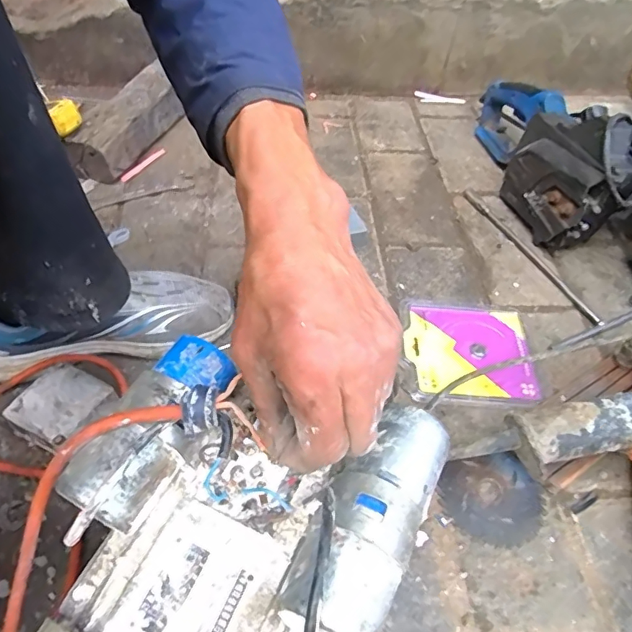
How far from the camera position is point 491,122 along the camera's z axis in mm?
929

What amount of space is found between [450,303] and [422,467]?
385 millimetres

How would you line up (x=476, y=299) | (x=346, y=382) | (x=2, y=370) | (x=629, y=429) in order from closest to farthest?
1. (x=346, y=382)
2. (x=629, y=429)
3. (x=2, y=370)
4. (x=476, y=299)

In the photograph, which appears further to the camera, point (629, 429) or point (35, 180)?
point (629, 429)

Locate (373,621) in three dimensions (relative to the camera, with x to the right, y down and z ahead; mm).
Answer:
(27, 144, 231)

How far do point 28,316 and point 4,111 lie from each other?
0.570 ft

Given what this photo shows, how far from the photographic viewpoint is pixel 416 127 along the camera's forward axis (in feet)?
3.113

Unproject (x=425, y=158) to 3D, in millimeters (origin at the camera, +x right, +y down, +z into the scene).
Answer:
(194, -280, 872)

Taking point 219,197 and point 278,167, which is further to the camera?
point 219,197

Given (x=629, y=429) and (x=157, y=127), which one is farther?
(x=157, y=127)

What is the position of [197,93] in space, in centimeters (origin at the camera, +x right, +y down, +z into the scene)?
(-7.3, -13.8, 30.4)

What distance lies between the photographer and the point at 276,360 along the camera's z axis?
0.233m

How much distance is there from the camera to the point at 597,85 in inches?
41.66

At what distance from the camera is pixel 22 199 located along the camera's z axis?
0.999 feet

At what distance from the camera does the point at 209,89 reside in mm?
295

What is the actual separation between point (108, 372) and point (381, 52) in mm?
825

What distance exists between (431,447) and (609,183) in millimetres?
497

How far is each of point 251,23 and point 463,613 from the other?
0.475m

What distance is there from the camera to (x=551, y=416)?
43.3cm

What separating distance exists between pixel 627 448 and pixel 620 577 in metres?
0.121

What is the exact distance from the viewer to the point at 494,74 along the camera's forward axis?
104.1cm

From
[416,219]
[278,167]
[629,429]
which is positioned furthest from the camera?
[416,219]

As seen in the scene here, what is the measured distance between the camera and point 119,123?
0.739 metres
